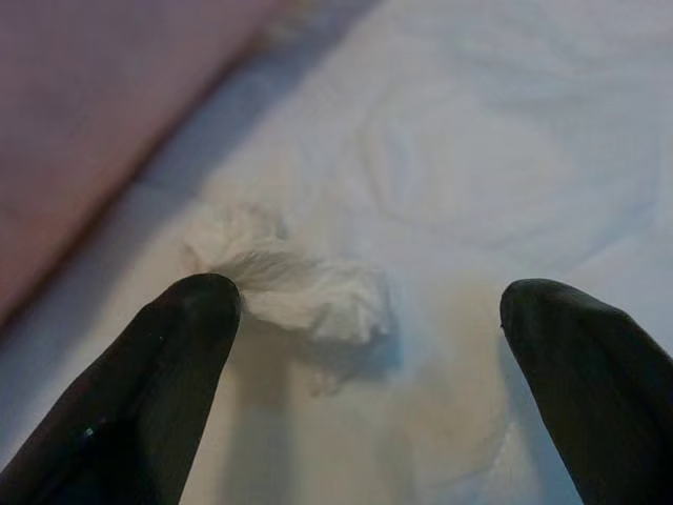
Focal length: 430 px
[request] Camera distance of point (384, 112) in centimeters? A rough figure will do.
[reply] ~18 centimeters
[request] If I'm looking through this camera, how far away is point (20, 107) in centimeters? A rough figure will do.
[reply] ~10 centimeters
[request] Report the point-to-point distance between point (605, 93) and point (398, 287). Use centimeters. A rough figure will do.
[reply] ~12 centimeters
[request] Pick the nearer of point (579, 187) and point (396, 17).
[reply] Point (579, 187)
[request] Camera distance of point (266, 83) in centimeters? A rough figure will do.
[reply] ~20 centimeters
